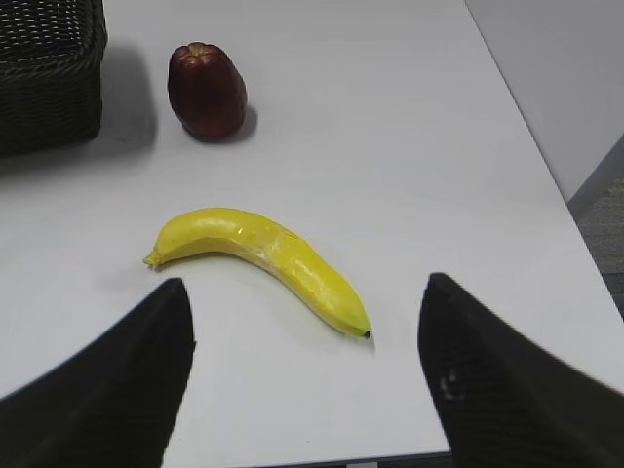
> What distance is the banana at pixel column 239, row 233 from the robot's fingertips? Report lengths in cm.
24.1
